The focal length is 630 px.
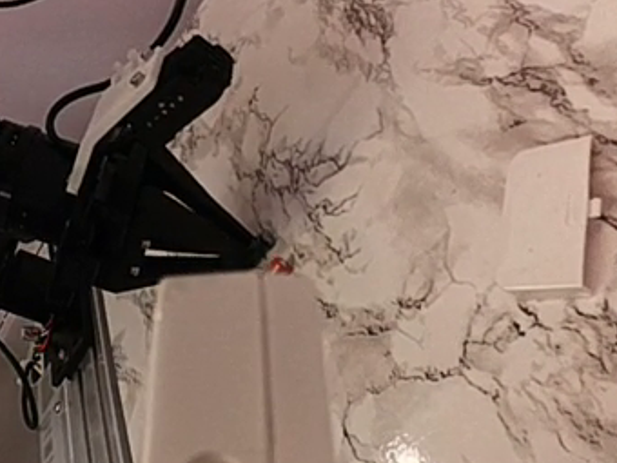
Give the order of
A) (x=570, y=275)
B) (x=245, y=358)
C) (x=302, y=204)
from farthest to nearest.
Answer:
1. (x=302, y=204)
2. (x=570, y=275)
3. (x=245, y=358)

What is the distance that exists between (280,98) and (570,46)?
0.705ft

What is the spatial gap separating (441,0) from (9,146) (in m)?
0.235

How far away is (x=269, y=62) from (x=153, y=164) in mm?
156

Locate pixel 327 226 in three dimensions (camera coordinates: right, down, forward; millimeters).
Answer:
(10, -3, 315)

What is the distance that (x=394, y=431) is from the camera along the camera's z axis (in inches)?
9.07

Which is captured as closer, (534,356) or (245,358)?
(245,358)

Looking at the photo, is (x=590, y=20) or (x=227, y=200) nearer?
(x=590, y=20)

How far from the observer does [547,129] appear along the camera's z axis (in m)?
0.230

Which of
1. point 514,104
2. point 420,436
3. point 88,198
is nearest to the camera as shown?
point 420,436

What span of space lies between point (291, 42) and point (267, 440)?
395 mm

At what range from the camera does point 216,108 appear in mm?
482

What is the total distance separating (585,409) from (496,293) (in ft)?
0.189

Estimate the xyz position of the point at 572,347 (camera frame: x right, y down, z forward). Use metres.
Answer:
(0.086, 0.036, 0.189)

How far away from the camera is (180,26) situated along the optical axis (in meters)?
0.671

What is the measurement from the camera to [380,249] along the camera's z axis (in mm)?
278

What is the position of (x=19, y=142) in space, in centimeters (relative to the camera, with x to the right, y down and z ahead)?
(-14.4, -4.6, 28.8)

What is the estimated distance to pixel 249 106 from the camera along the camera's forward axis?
0.440 meters

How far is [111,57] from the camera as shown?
66.5 centimetres

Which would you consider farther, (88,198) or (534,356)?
(88,198)

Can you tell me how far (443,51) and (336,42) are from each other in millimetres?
101

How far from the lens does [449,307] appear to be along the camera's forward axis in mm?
236

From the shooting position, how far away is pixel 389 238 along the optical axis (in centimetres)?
27.7
